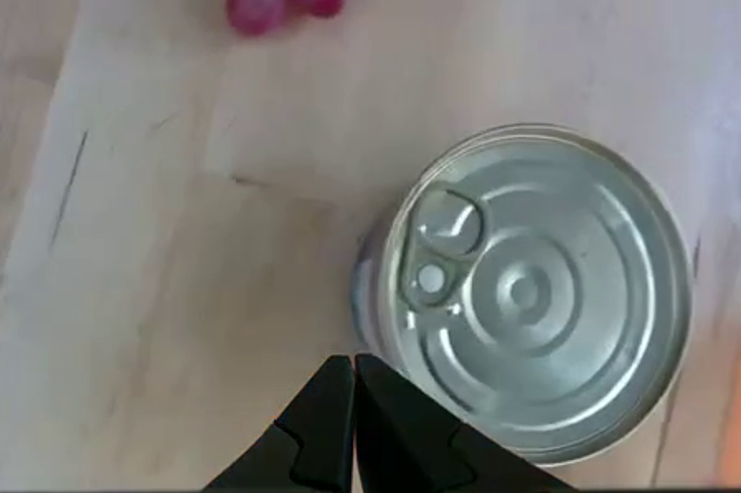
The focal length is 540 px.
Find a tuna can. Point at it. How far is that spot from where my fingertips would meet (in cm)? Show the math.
Where the fingertips would meet: at (364, 382), depth: about 10.9 cm
Tuna can: at (522, 291), depth: about 13.6 cm
Forward = object depth - fingertip depth = 13.6 - 10.9 = 2.7 cm
Right of the fingertips: about 4.3 cm
Down from the fingertips: about -1.9 cm
Distance = sqrt(forward^2 + right^2 + down^2) = sqrt(2.7^2 + 4.3^2 + (-1.9)^2) = 5.4 cm
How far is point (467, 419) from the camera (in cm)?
13.0
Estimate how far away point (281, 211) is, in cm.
16.7
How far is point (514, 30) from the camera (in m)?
0.18
